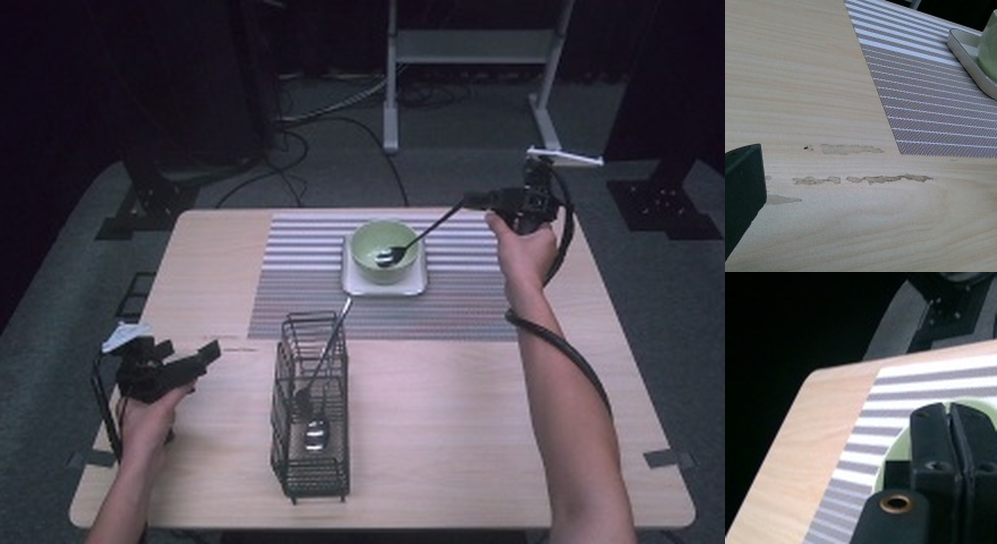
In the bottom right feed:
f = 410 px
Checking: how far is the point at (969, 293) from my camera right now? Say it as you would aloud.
one hundred sixty-eight centimetres
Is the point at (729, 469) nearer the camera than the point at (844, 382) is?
no
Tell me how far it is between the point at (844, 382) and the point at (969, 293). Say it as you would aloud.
one hundred twenty-eight centimetres
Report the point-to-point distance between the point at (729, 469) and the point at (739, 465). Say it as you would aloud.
three centimetres
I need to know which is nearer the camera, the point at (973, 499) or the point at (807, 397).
the point at (973, 499)
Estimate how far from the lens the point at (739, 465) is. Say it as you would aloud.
one hundred twenty-five centimetres
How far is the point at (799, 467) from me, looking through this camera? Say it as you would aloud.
fifty-five centimetres
